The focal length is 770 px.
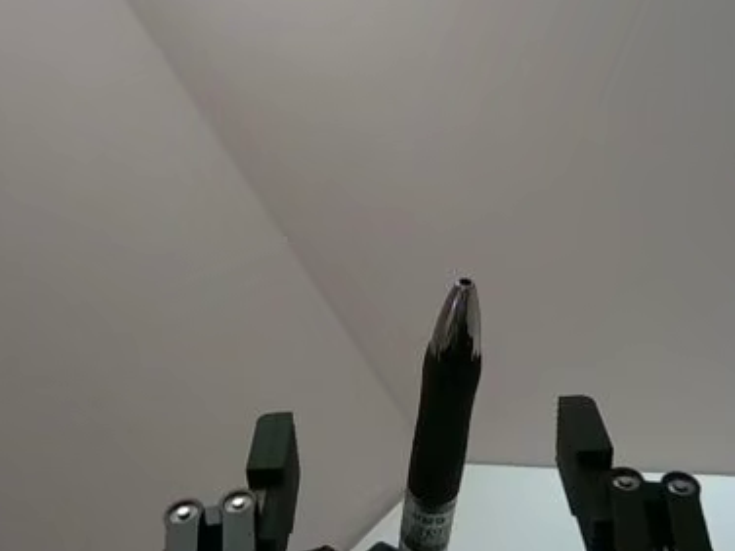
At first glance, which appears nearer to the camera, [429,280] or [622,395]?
[622,395]

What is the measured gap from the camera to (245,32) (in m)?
0.781

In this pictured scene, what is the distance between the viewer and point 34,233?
82.2 centimetres

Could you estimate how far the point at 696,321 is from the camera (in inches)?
23.10

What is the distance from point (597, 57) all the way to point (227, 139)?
0.533 m

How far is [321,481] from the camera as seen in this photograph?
3.148 feet

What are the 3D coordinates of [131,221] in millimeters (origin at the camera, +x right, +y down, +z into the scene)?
(-264, -62, 878)

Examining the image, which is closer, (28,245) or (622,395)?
(622,395)

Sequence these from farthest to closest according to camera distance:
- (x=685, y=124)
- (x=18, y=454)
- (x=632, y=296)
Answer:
(x=18, y=454) → (x=632, y=296) → (x=685, y=124)

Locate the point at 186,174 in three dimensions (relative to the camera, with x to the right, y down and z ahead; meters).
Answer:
(-0.214, -0.121, 0.920)

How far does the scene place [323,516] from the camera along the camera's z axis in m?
0.956

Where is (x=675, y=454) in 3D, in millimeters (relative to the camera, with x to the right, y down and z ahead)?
(282, 163, 703)

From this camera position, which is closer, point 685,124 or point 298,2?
point 685,124

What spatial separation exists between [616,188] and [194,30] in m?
0.517

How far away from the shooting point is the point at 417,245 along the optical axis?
0.790m

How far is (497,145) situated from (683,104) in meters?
0.172

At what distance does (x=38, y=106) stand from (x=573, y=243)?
0.589 m

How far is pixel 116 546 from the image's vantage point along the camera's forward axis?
2.725ft

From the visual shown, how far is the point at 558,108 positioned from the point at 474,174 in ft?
0.411

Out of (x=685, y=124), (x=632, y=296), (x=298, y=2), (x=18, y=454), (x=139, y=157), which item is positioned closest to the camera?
(x=685, y=124)

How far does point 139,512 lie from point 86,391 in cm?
14.0

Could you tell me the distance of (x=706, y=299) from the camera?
0.567 m

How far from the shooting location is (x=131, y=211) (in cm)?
87.9
